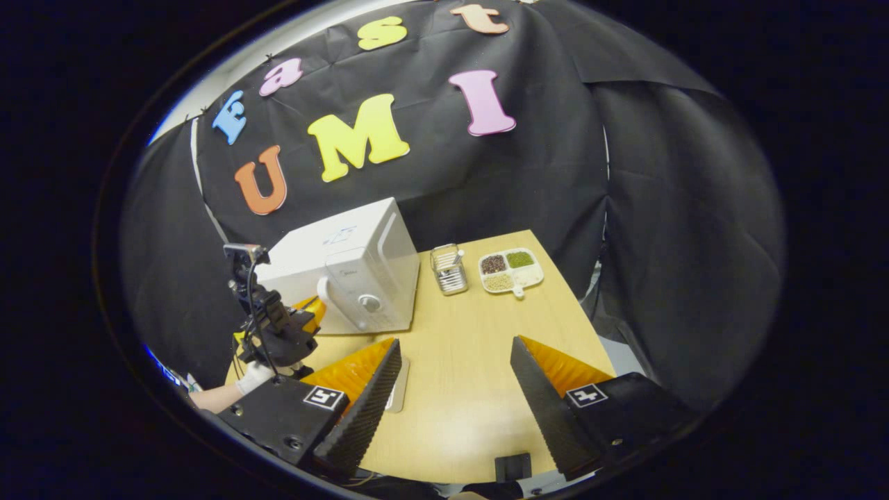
In this photo, with respect to the small white tray at 523,282, does the microwave at 344,259 appear left or right? Format: JSON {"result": "left"}
So the gripper opens to 9.7 inches. Is the small white tray at 523,282 too wide for it? Format: JSON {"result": false}
